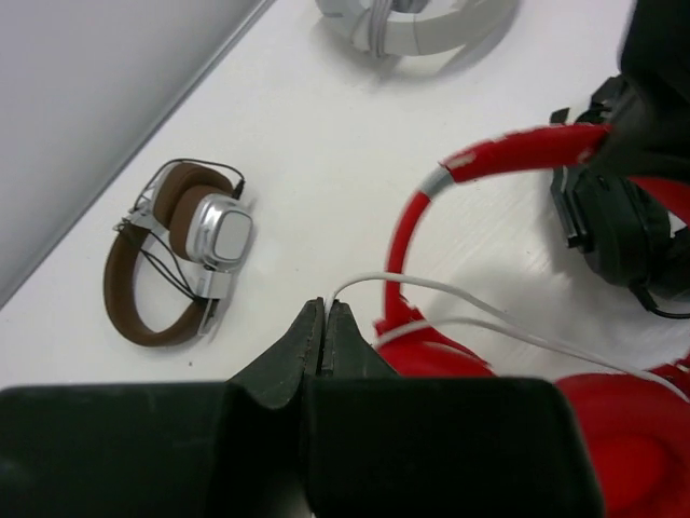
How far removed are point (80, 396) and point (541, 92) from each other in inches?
16.37

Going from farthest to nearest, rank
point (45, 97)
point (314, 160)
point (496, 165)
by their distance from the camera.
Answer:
point (45, 97)
point (314, 160)
point (496, 165)

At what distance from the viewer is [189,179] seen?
39.3 cm

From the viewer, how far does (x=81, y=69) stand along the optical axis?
1.553 feet

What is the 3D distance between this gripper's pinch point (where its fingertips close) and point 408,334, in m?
0.059

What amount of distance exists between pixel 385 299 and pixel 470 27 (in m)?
0.282

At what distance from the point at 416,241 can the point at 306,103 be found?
0.203 meters

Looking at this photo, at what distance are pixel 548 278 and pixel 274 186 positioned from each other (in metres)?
0.275

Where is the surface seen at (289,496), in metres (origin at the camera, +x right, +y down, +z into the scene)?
(-0.009, 0.036, 0.064)

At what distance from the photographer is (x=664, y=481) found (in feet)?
0.604

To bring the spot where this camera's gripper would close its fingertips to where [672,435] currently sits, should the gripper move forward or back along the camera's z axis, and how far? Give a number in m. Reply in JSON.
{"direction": "forward", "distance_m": 0.027}

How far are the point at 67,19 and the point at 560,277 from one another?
1.771 ft

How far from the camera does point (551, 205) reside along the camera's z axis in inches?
13.41

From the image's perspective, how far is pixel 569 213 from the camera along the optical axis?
0.292m

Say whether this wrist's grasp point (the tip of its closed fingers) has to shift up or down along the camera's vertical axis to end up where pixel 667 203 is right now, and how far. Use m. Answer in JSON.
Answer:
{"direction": "up", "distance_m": 0.043}

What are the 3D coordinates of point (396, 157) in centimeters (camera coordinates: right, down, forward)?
(4.5, -9.7, 40.0)

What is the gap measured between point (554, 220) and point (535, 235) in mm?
19

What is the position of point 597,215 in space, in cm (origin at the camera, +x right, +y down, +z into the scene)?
(15.9, -2.8, 26.8)

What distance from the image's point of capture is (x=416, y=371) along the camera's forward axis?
0.580ft

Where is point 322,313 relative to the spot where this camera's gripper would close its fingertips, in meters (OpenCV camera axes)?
(-0.001, -0.002, -0.017)

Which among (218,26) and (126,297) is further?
(218,26)

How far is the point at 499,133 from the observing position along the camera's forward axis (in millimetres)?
371

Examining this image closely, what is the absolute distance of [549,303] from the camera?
1.058ft

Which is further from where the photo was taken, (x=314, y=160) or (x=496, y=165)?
(x=314, y=160)

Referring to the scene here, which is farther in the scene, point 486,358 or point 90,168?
point 90,168

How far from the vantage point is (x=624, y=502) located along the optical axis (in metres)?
0.189

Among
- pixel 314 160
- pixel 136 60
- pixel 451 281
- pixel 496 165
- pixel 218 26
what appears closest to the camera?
pixel 496 165
